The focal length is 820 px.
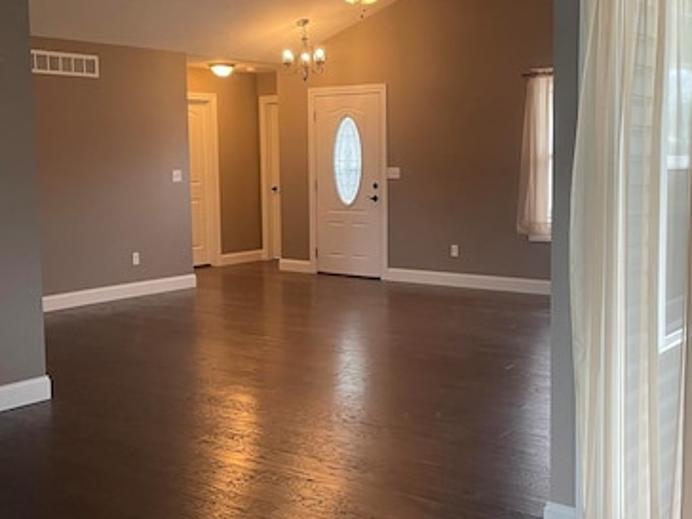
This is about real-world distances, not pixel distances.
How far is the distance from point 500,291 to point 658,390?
18.4 ft

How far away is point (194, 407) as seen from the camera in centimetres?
459

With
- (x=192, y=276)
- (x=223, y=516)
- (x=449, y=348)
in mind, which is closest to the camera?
(x=223, y=516)

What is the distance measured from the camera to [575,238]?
276 cm

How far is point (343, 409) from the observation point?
4509 millimetres

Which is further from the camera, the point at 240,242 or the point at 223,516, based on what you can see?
the point at 240,242

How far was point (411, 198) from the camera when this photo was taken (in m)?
8.94

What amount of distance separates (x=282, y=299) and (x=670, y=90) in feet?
19.1

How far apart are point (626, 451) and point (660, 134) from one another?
1.05 meters

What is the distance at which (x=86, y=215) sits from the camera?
7821 mm

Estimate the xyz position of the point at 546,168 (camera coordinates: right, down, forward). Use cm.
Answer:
(191, -87, 774)

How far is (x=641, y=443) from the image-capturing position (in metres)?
2.69

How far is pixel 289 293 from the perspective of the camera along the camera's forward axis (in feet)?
27.6

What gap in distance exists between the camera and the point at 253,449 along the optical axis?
391 centimetres

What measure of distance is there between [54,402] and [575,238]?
3.32 metres

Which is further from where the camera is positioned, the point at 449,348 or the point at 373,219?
the point at 373,219

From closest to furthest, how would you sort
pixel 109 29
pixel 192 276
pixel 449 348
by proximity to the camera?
pixel 449 348 < pixel 109 29 < pixel 192 276

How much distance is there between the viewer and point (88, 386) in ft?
16.7

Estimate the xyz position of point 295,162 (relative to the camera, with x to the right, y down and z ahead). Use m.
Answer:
(-0.61, -1.18, 9.97)

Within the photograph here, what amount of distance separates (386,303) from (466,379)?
2753mm

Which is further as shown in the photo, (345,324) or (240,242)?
(240,242)

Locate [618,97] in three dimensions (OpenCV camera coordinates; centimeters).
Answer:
(89, -53, 264)

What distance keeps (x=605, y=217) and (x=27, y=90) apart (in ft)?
11.2
